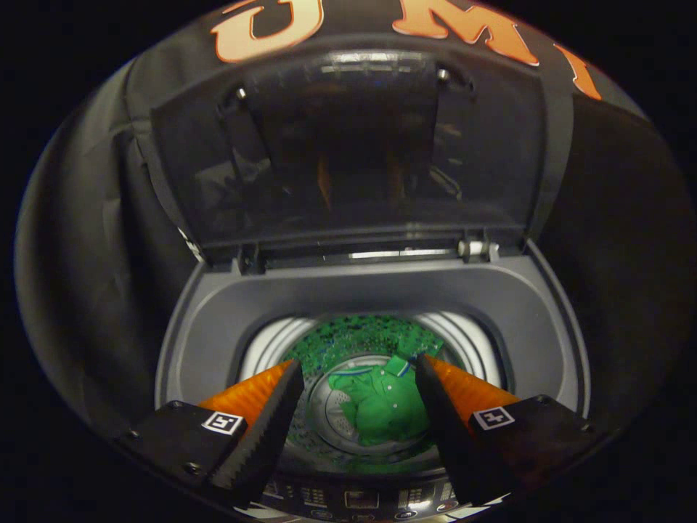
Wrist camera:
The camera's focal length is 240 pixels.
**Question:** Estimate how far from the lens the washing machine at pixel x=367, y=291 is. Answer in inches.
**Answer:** I'd estimate 8.8 inches.

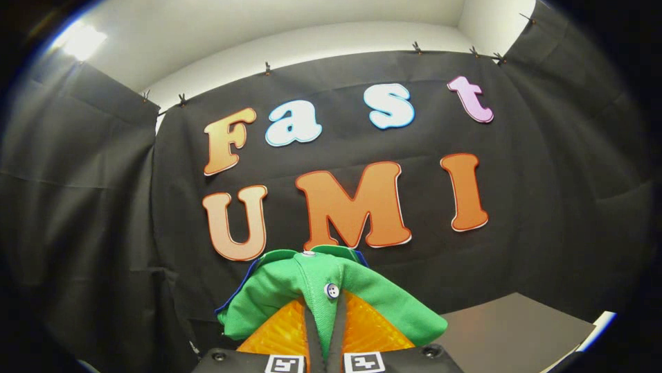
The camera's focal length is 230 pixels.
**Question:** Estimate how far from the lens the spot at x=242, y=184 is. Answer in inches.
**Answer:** I'd estimate 35.6 inches.

